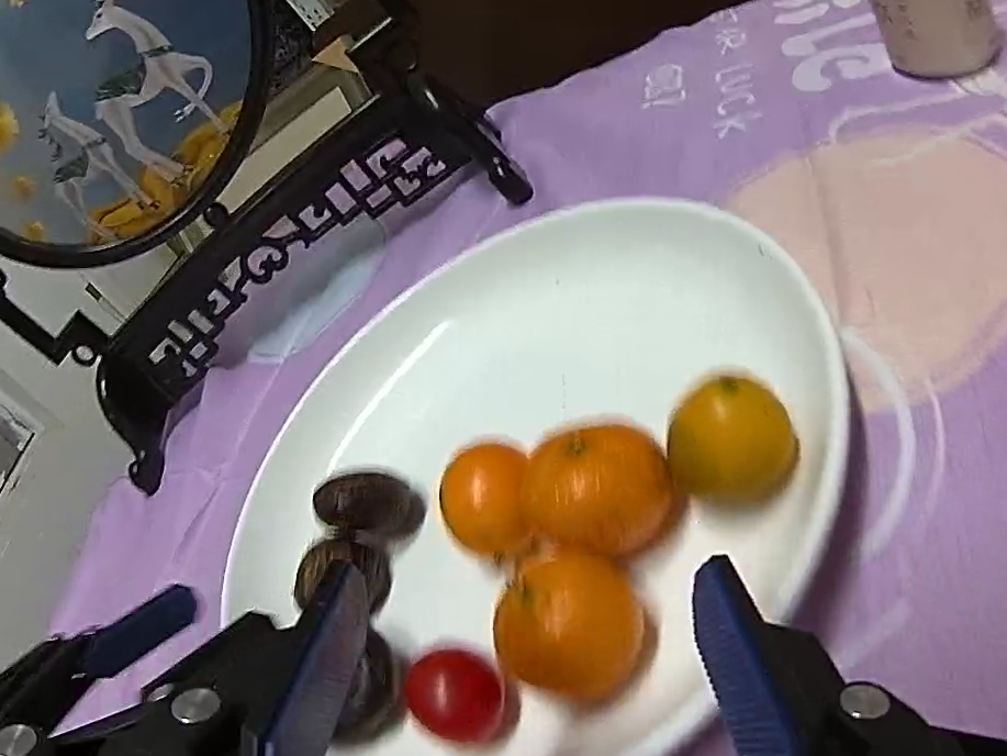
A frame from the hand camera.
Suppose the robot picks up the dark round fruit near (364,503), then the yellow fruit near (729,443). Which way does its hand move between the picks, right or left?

right

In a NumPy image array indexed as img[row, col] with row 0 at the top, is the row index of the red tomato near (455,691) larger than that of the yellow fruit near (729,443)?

yes

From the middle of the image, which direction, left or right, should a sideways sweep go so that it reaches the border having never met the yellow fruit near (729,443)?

left

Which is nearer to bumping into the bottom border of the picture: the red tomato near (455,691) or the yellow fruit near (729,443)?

the red tomato

